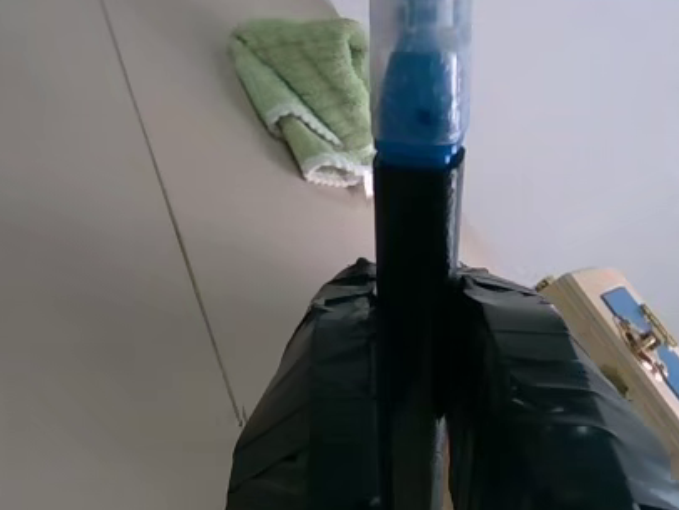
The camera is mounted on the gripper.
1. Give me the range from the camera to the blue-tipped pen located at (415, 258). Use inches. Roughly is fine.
3 inches.
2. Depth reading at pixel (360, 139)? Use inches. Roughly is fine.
18 inches.
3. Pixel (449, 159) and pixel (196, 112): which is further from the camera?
Pixel (196, 112).
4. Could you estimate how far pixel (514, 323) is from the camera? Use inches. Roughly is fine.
3 inches.
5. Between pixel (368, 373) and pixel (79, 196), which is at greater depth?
Pixel (79, 196).
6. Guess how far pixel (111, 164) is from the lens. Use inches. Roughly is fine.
12 inches.
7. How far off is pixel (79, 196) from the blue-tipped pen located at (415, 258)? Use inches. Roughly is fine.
9 inches.
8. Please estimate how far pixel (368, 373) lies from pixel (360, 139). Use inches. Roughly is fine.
16 inches.
